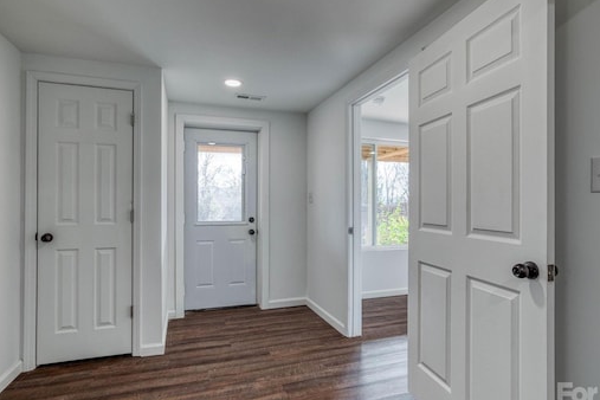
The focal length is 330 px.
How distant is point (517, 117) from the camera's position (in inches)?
49.5

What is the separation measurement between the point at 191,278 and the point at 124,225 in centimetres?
130

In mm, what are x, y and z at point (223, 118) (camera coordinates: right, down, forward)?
(-832, -878, 3579)

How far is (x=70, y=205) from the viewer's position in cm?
243

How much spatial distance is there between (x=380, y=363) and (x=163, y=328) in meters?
1.79

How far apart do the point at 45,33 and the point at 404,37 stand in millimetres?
2254

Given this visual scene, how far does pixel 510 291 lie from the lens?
1289 millimetres

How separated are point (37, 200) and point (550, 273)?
3013 mm

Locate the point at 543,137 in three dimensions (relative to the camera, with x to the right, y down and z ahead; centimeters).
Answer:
(86, -22, 116)

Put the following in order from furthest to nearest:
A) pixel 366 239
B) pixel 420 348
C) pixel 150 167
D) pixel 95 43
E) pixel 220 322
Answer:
pixel 366 239 > pixel 220 322 > pixel 150 167 > pixel 95 43 > pixel 420 348

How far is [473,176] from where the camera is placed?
146 cm

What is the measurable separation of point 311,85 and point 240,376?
240cm

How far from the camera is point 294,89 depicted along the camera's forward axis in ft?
10.0

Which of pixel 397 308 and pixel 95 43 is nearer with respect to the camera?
pixel 95 43

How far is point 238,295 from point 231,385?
5.49 ft

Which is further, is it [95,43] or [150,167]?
[150,167]

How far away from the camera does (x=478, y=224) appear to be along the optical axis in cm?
144

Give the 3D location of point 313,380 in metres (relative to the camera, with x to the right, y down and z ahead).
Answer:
(0.09, 1.20, 2.20)

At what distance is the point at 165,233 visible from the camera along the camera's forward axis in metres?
3.04

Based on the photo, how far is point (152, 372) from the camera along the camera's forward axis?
2.33m

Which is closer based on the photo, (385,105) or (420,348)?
(420,348)

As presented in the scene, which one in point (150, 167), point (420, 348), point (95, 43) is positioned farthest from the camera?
point (150, 167)

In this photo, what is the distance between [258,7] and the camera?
1.78 meters
